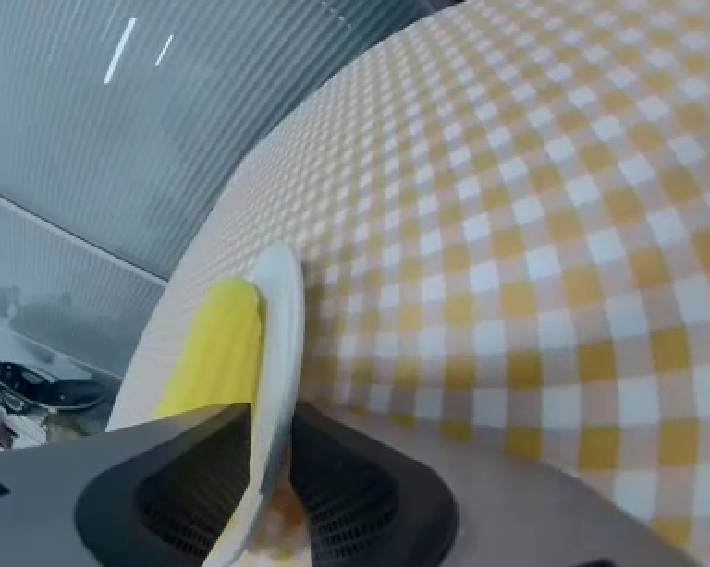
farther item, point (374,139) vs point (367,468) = point (374,139)
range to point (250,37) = 0.398 metres
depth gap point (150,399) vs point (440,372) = 0.210 metres
